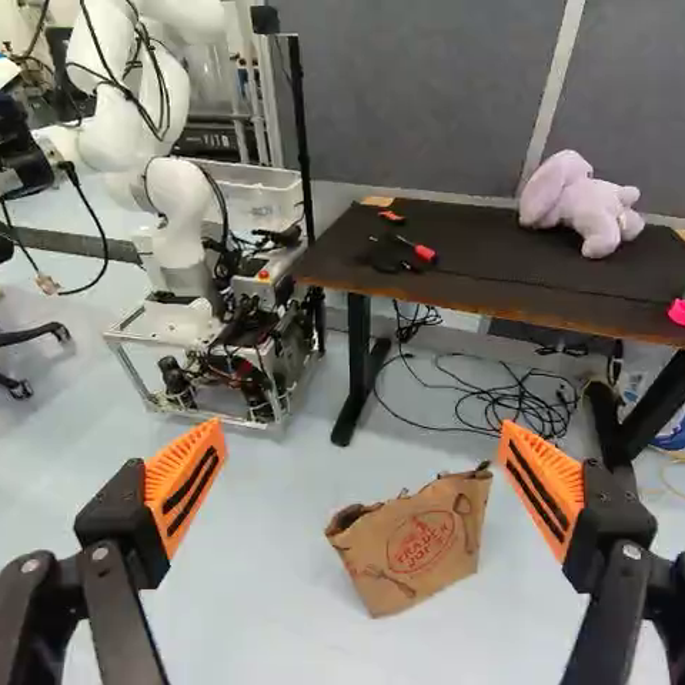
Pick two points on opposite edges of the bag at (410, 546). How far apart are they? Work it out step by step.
Real size ≈ 33.3 cm
Edges: (346, 569), (483, 522)
Size in pixels = √((483 - 346)² + (569 - 522)²) = 145 px
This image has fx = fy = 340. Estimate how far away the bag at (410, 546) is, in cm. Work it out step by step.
Distance from the camera = focal length × real size / size in pixels = 340 × 33.3 / 145 = 78.1 cm
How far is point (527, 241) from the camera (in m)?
0.894
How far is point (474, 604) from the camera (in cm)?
83.7
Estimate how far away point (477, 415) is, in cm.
127.9
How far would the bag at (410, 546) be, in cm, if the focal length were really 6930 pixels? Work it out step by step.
Distance from the camera = focal length × real size / size in pixels = 6930 × 33.3 / 145 = 1591.5 cm
